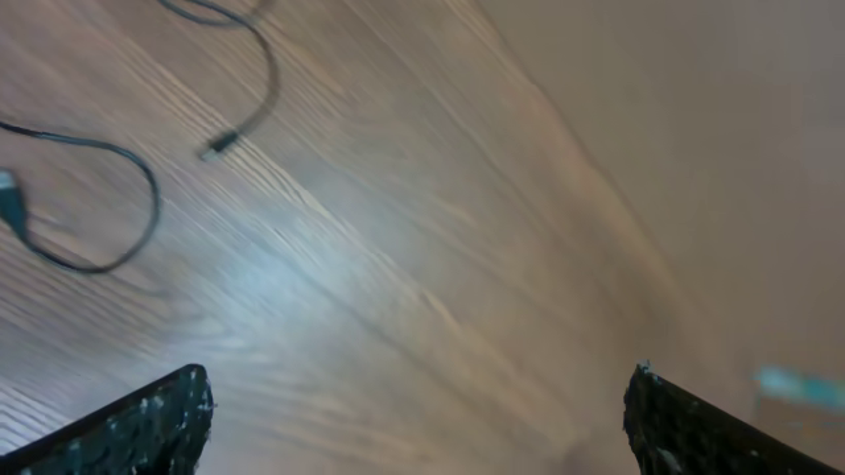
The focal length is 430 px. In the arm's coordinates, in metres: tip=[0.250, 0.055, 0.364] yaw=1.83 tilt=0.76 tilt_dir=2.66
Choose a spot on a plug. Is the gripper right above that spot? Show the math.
Plug: at (218, 143)
Where the gripper would land: (208, 297)
Error right in the picture ~ 0.002 m
Error up in the picture ~ 0.151 m
Picture right, in the arm's axes = (cos(yaw), sin(yaw)) = (cos(1.83), sin(1.83)) = (-0.256, 0.967)
Picture up, in the arm's axes = (-sin(yaw), cos(yaw)) = (-0.967, -0.256)
Move = error right * picture right + error up * picture up = 0.002 * (-0.256, 0.967) + 0.151 * (-0.967, -0.256) = (-0.147, -0.037) m
New position = tip + move = (0.250, 0.055) + (-0.147, -0.037) = (0.103, 0.018) m
Distance to move = sqrt((-0.147)**2 + (-0.037)**2) = 0.152 m
Lined up (within 0.02 m)? 0.152 >= 0.02, so no
